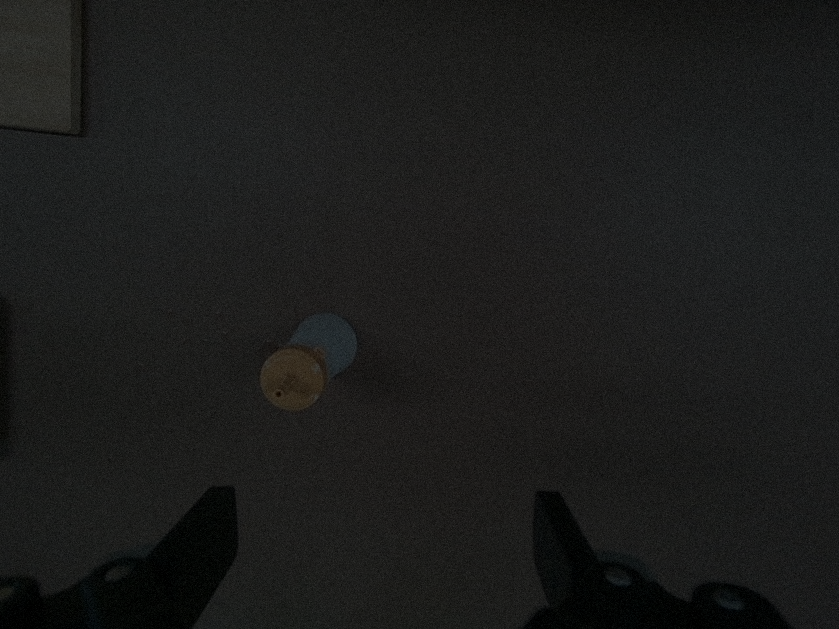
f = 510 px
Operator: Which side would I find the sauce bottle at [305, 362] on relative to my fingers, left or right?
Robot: left
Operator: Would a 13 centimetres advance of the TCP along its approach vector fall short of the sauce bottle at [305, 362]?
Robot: yes
